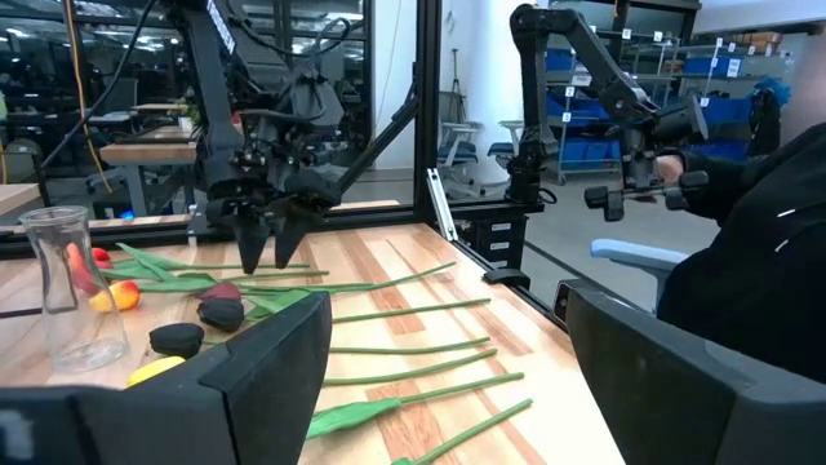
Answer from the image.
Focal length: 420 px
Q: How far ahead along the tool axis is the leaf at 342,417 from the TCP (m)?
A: approximately 0.18 metres
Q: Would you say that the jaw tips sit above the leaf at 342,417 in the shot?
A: yes
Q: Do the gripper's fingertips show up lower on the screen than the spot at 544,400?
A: no
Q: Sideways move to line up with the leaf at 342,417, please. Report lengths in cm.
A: left by 7 centimetres
